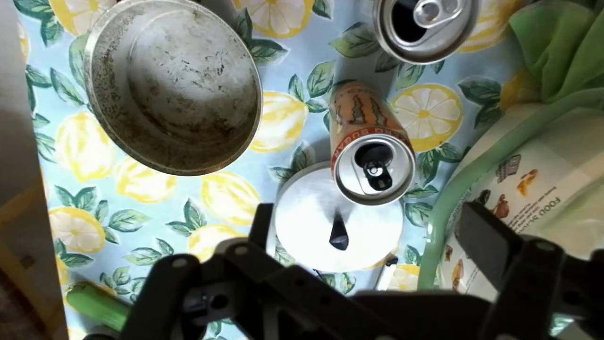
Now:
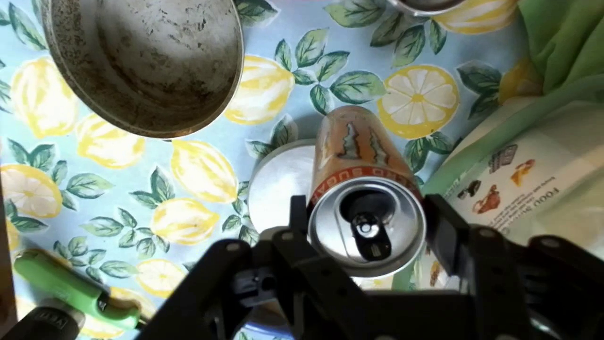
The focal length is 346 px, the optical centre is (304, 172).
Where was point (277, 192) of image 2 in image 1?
[301, 212]
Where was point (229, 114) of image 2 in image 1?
[250, 145]
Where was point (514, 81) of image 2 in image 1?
[513, 90]
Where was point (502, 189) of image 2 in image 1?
[510, 198]
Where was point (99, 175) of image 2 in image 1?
[137, 210]
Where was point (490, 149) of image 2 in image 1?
[496, 159]
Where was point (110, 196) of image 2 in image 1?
[148, 228]
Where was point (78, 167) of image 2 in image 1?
[117, 205]
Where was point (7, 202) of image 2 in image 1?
[56, 241]
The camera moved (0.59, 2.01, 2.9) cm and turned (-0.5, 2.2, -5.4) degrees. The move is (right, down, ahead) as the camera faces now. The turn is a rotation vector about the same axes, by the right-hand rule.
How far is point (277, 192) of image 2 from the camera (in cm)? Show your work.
Match in image 1: (301, 212)
Lens distortion: small
Without the rotation = (301, 212) rotated by (0.5, -2.2, 5.4) degrees = (284, 208)
Parallax in y = 208 - 192 = 16 px
Pixels from centre = 208 - 172 = 36 px
Depth = (focal length * move down - pixels from centre * move ahead) / parallax = (346 * 2.01 - 36 * 2.9) / 16 = (695.46 - 104.4) / 16 = 591.06 / 16 = 36.9 cm
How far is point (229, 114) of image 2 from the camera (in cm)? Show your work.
Match in image 1: (250, 145)
Lens distortion: small
Without the rotation = (250, 145) rotated by (0.5, -2.2, 5.4) degrees = (239, 136)
Parallax in y = 136 - 114 = 22 px
Pixels from centre = 136 - 172 = -36 px
Depth = (focal length * move down - pixels from centre * move ahead) / parallax = (346 * 2.01 - (-36) * 2.9) / 22 = (695.46 - (-104.4)) / 22 = 799.86 / 22 = 36.4 cm
